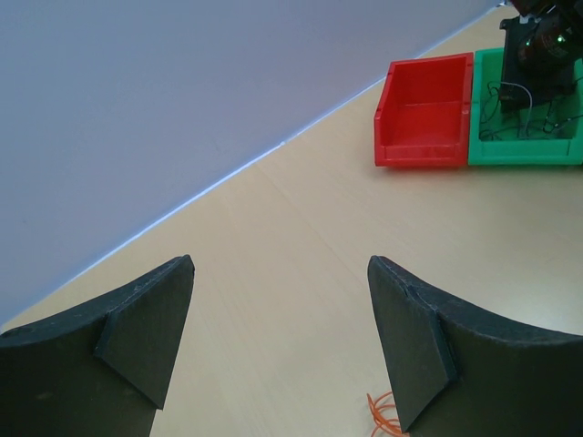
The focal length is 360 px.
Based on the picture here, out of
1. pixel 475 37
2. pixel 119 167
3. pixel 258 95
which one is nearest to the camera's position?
pixel 119 167

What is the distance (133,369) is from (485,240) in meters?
0.41

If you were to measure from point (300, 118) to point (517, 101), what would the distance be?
1.141 feet

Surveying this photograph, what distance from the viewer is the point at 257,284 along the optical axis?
1.557 feet

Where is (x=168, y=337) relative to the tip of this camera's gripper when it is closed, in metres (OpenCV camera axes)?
(-0.038, 0.024, -0.025)

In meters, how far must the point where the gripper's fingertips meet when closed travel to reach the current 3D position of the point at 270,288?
0.32

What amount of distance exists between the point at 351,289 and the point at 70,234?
0.46 metres

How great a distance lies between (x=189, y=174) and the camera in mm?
610

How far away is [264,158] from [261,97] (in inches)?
4.14

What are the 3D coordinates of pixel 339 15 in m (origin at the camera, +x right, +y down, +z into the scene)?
(0.073, -0.339, 0.575)

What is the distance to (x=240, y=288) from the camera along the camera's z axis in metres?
0.48

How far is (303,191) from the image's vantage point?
55.8 cm

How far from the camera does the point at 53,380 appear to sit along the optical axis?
66mm

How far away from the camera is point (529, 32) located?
383 mm

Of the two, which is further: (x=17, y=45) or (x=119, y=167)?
(x=119, y=167)

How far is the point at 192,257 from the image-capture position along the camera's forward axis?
544 millimetres

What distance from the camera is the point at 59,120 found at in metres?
0.47

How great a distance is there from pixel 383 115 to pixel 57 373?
0.49 meters

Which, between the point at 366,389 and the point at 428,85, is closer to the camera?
the point at 366,389

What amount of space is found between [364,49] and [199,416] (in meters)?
0.62

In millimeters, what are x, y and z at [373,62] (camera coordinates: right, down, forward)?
(147, -301, 661)

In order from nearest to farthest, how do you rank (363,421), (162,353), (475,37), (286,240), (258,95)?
(162,353) → (363,421) → (286,240) → (258,95) → (475,37)

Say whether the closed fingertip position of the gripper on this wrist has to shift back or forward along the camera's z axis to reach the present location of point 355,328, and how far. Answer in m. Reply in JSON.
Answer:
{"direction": "forward", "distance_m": 0.246}

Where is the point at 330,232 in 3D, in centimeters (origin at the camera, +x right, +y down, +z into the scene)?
(4.9, 1.2, 49.1)

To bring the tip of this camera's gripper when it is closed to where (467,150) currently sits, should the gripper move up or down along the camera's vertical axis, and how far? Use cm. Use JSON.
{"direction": "up", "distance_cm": 11.0}

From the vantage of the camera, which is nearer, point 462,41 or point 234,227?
point 234,227

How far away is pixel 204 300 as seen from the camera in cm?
48.6
